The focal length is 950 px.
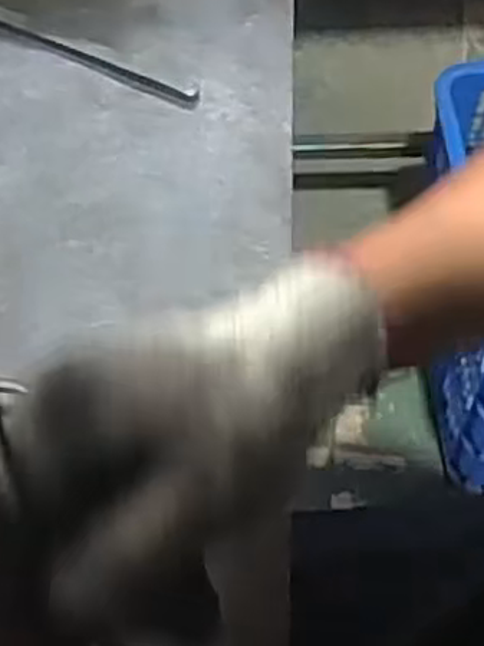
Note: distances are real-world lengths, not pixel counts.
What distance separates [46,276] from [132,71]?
0.137 meters

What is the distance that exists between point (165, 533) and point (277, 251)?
260 mm

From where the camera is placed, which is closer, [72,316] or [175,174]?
[72,316]

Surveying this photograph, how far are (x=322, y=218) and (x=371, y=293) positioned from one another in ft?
3.416

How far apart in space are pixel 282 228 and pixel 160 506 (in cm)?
26.6

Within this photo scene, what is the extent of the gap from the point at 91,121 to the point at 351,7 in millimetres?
1197

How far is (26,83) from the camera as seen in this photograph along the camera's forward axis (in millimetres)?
523

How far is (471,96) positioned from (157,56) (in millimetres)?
629

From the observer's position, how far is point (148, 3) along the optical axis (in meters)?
0.552

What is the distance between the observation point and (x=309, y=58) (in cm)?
148.8

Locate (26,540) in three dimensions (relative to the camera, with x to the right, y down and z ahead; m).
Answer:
(-0.050, 0.051, 0.219)

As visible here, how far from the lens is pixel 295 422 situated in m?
0.262

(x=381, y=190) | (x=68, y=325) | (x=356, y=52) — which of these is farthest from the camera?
(x=356, y=52)

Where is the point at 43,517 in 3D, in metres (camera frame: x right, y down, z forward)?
(-0.047, 0.046, 0.222)

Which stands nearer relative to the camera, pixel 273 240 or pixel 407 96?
pixel 273 240

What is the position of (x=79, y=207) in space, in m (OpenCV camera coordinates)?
(-0.083, -0.059, 0.482)

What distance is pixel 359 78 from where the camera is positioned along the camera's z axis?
149.4 centimetres

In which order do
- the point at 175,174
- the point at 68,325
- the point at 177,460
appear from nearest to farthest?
the point at 177,460, the point at 68,325, the point at 175,174

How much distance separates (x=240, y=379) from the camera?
0.254 meters

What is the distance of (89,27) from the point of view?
0.536 metres

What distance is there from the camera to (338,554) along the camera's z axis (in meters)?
0.486

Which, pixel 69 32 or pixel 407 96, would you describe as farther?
pixel 407 96

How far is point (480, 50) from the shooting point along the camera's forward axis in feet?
4.993
